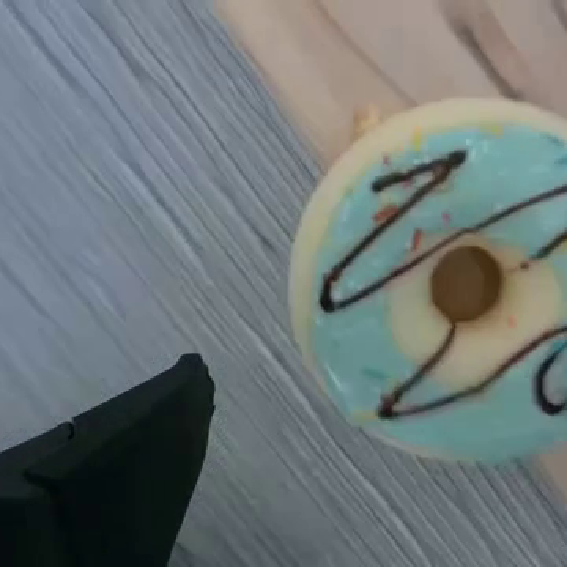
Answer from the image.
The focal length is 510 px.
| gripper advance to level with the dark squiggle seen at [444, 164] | 1.1 cm |
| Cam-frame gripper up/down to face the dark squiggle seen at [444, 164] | up |
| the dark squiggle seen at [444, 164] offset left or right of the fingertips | 0.8 cm right |
